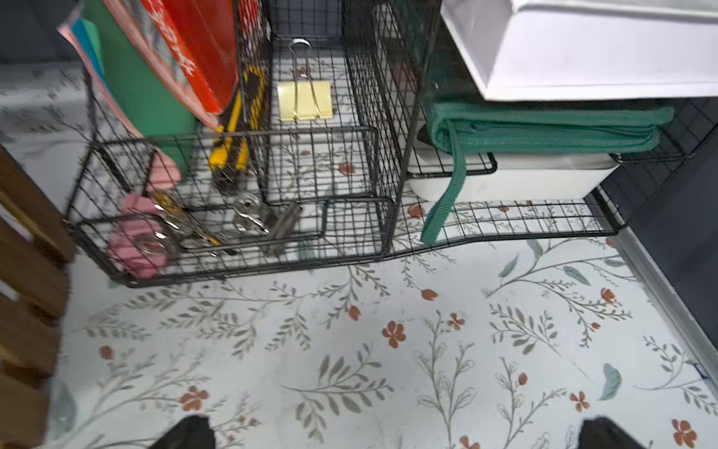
How much distance lies between pixel (462, 232) and pixel (235, 29), point to point?
A) 189 millimetres
B) 269 millimetres
=> B
Depth reading at pixel (87, 296)?
A) 556 millimetres
B) 288 millimetres
=> B
how far pixel (588, 253) from pixel (669, 437)
A) 496 millimetres
B) 140 millimetres
C) 263 millimetres
=> B
Depth of pixel (235, 29) from the viewer?
A) 364 millimetres
B) 771 millimetres
=> A
